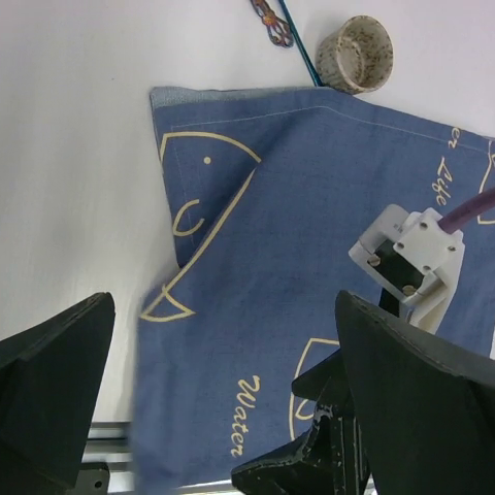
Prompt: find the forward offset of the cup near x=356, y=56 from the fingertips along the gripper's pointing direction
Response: ~353 mm

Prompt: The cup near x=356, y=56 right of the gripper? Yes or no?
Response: Yes

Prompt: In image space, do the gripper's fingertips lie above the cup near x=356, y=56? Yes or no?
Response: No

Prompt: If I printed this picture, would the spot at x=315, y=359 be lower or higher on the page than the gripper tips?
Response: Lower

